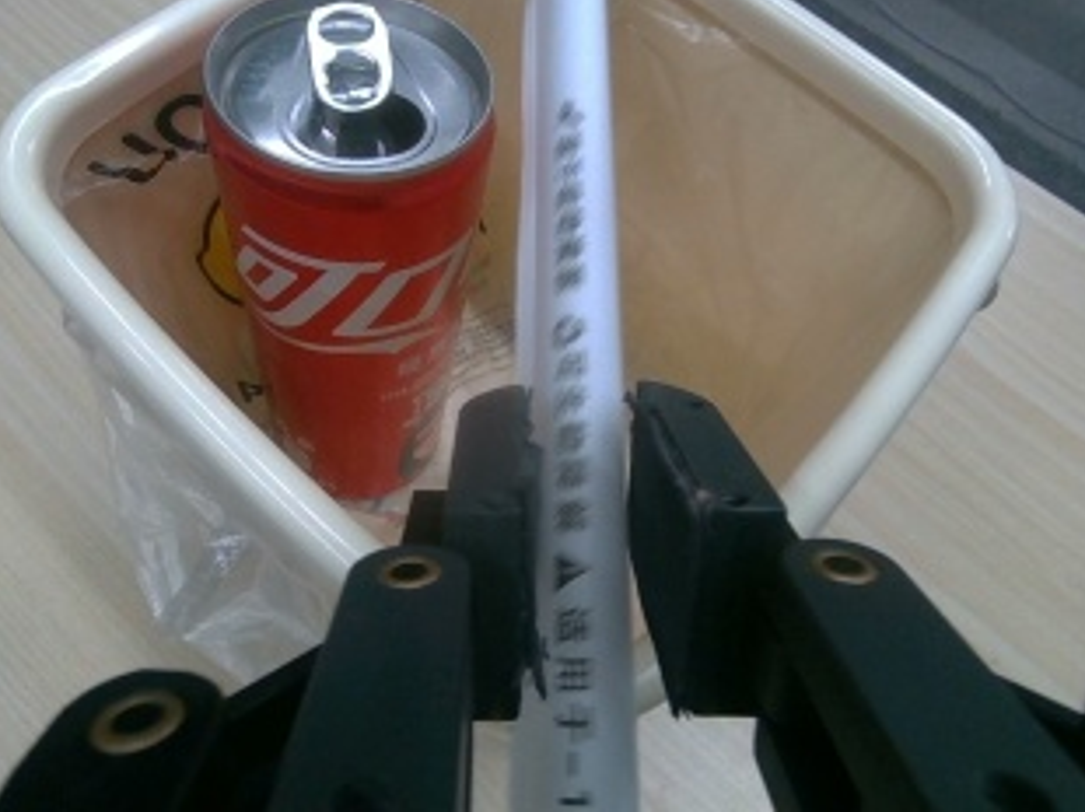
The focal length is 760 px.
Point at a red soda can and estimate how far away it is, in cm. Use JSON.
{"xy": [351, 271], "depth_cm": 15.0}
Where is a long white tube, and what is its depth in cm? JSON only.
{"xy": [575, 288], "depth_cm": 11.0}
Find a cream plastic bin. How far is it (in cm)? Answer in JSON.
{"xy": [68, 106], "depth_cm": 14.4}
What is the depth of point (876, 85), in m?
0.17
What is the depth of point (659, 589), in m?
0.09
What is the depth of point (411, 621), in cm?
6.5
